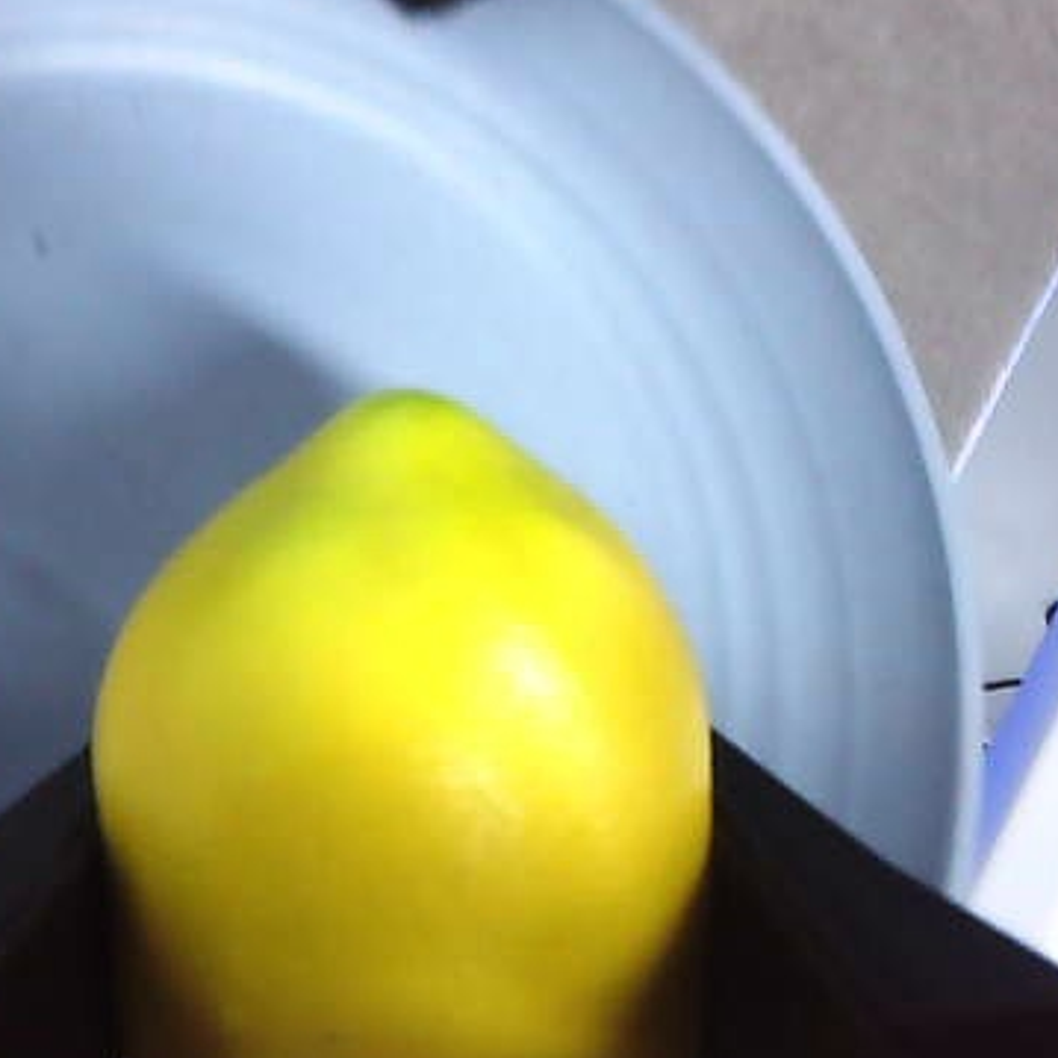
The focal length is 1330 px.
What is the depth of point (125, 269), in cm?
21.0
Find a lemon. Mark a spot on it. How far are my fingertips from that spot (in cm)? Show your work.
Where the fingertips would meet: at (404, 755), depth ≈ 13.3 cm
Lemon: at (405, 732), depth ≈ 10.0 cm
Forward = object depth - fingertip depth = 10.0 - 13.3 = -3.3 cm
Right of the fingertips ≈ 0.0 cm
Down from the fingertips ≈ -0.8 cm
Total distance = √(forward² + right² + down²) = √((-3.3)² + 0.0² + (-0.8)²) = 3.4 cm
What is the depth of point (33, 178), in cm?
20.5
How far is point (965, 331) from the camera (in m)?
0.30
